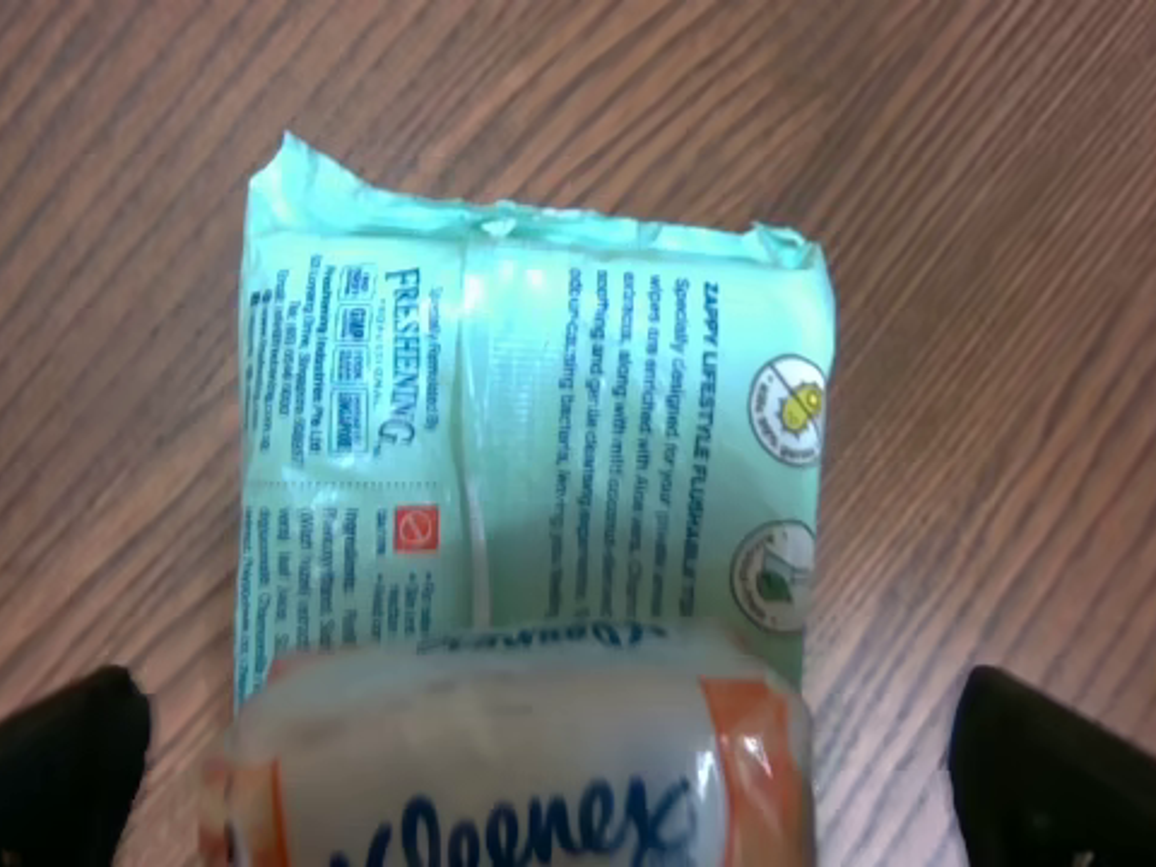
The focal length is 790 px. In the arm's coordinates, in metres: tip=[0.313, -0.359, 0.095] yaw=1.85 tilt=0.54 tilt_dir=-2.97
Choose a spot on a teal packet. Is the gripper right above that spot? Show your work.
Teal packet: pixel (535, 372)
Where the gripper would land: (527, 713)
Error right in the image ≈ -0.001 m
Error up in the image ≈ 0.040 m
Image right, in the arm's axes = (cos(yaw), sin(yaw)) = (cos(1.85), sin(1.85)) = (-0.276, 0.961)
Image up, in the arm's axes = (-sin(yaw), cos(yaw)) = (-0.961, -0.276)
Move = error right × image right + error up × image up = -0.001 × (-0.276, 0.961) + 0.040 × (-0.961, -0.276) = (-0.038, -0.012) m
New position = tip + move = (0.313, -0.359) + (-0.038, -0.012) = (0.275, -0.371) m
Distance to move = √((-0.038)² + (-0.012)²) = 0.040 m
Lined up (within 0.02 m)? 0.040 ≥ 0.02, so no
